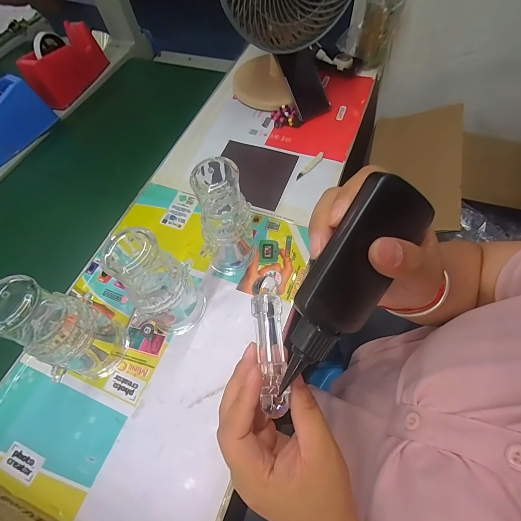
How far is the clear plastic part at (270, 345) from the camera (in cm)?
21.1
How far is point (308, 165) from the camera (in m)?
0.527
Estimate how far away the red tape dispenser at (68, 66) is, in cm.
66.9
